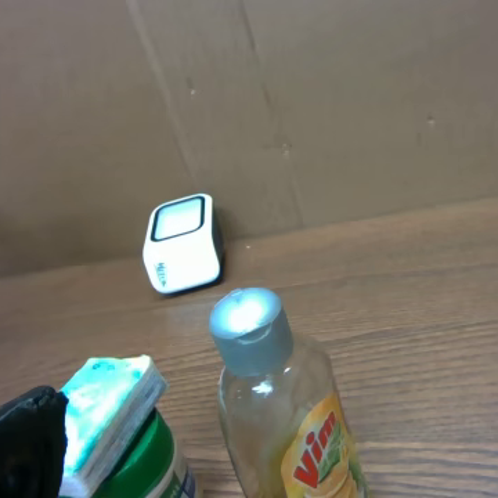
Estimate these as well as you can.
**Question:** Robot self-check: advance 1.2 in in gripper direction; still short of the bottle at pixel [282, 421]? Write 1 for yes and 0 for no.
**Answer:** 1

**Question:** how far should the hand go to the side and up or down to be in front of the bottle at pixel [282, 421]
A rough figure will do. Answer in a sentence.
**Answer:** To line the gripper up with the bottle at pixel [282, 421], it should move 0 in to the left and 3 in down.

